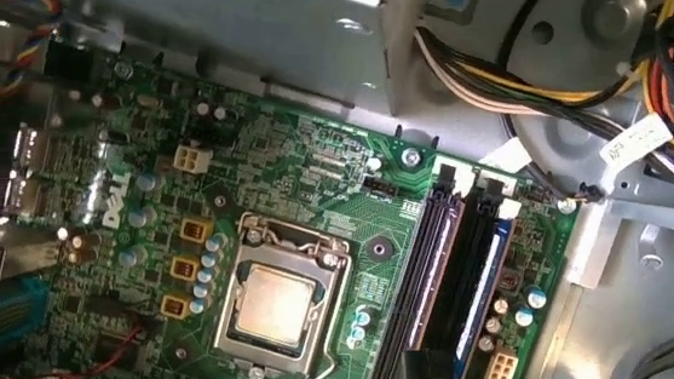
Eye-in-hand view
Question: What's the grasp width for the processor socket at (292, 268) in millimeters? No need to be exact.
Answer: 50 mm

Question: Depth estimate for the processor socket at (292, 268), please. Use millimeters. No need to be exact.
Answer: 212 mm

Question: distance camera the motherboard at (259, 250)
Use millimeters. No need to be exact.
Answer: 212 mm

